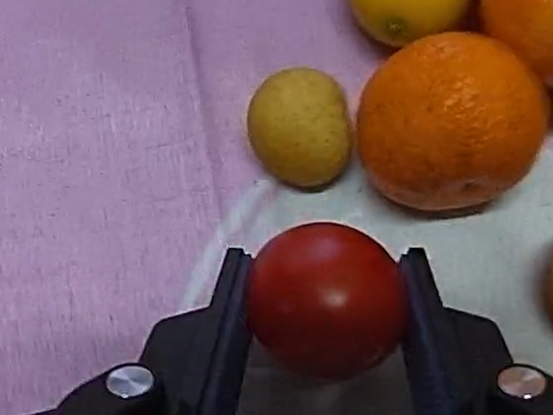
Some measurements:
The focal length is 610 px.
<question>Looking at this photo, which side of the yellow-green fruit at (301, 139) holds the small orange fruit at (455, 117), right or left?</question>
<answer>right</answer>
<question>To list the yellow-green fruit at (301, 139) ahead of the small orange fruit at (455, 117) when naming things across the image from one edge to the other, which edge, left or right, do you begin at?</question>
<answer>left</answer>
